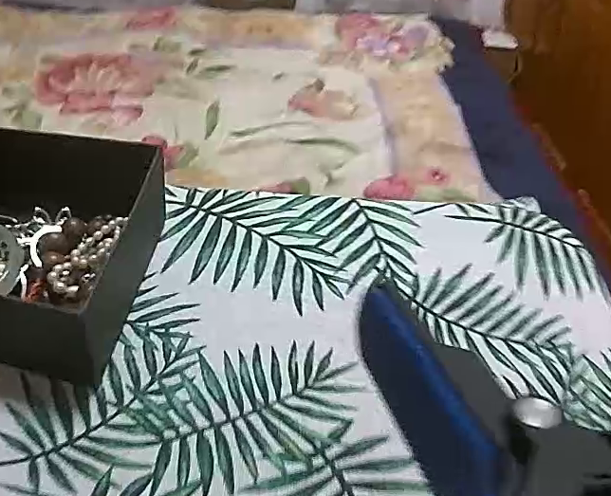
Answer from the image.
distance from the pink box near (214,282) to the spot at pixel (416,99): can't see any pink box
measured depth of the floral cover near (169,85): 1088 millimeters
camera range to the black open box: 231 millimeters
